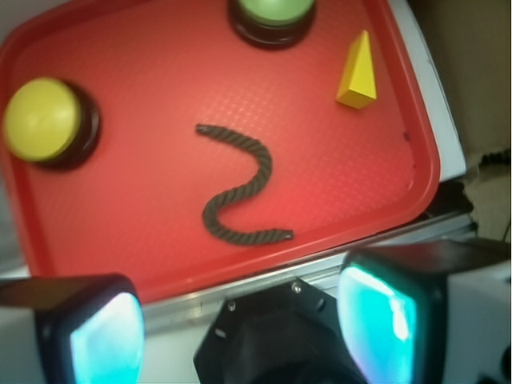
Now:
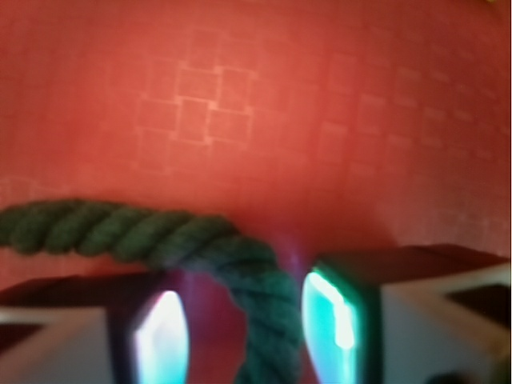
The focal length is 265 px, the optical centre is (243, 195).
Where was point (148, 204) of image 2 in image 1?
[243, 131]
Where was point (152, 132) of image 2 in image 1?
[250, 115]
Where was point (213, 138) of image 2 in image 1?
[264, 122]
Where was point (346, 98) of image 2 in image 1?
[298, 124]
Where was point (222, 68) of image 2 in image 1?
[272, 107]
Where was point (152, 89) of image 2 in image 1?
[254, 105]
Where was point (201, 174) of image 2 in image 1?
[258, 129]
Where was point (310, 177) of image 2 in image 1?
[283, 139]
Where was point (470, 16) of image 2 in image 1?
[341, 114]
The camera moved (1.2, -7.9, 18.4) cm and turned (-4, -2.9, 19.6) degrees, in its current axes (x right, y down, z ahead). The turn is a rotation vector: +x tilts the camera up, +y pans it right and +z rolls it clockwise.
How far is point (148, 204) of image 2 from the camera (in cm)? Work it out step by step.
Match in image 1: (243, 131)
Lens distortion: small
With the camera's turn undone = (243, 131) rotated by (4, 2.9, -19.6) degrees = (231, 113)
Disparity in y = 113 - 204 = -91 px
Pixels from centre = 113 - 195 = -82 px
Depth = (focal length * move down - pixels from centre * move ahead) / disparity = (265 * (-7.9) - (-82) * 18.4) / (-91) = (-2093.5 - (-1508.8)) / (-91) = -584.7 / (-91) = 6.4 cm
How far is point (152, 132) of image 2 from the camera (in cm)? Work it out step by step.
Match in image 1: (250, 115)
Lens distortion: small
With the camera's turn undone = (250, 115) rotated by (4, 2.9, -19.6) degrees = (232, 95)
Disparity in x = 232 - 152 = 80 px
Pixels from centre = 232 - 243 = -11 px
Depth = (focal length * move right - pixels from centre * move ahead) / disparity = (265 * 1.2 - (-11) * 18.4) / 80 = (318 - (-202.4)) / 80 = 520.4 / 80 = 6.5 cm
